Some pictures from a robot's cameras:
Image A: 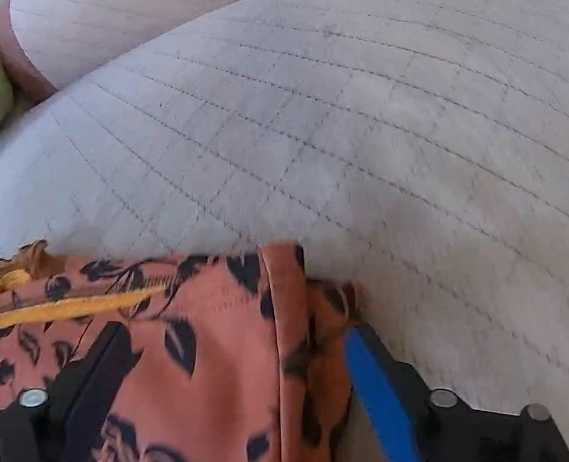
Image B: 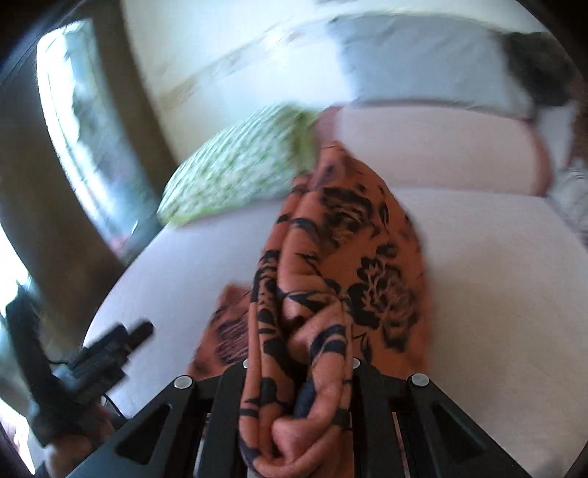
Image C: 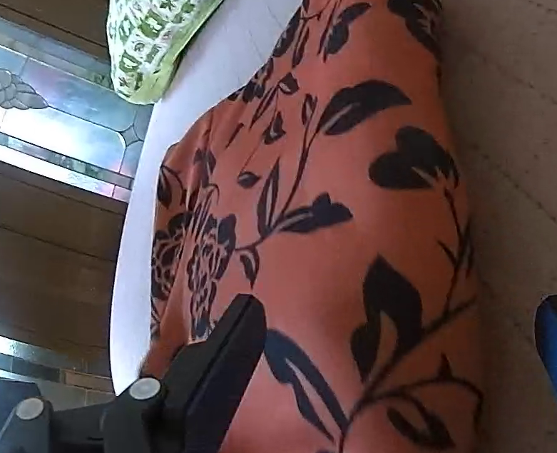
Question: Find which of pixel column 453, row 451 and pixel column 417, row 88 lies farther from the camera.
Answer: pixel column 417, row 88

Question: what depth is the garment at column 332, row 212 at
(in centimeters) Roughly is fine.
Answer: approx. 13 centimeters

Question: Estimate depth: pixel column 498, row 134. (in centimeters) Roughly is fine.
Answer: approx. 14 centimeters

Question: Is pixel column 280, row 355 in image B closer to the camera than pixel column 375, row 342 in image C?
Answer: yes

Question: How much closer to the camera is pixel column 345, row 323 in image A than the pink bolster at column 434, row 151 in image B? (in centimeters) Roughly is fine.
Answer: 26 centimeters

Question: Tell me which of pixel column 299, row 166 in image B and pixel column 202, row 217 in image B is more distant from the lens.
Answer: pixel column 202, row 217 in image B

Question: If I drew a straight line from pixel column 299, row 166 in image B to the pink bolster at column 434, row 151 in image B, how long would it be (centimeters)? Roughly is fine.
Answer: approx. 32 centimeters

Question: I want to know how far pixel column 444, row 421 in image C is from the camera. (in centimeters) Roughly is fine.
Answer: approx. 10 centimeters

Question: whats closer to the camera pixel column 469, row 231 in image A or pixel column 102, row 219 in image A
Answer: pixel column 469, row 231 in image A

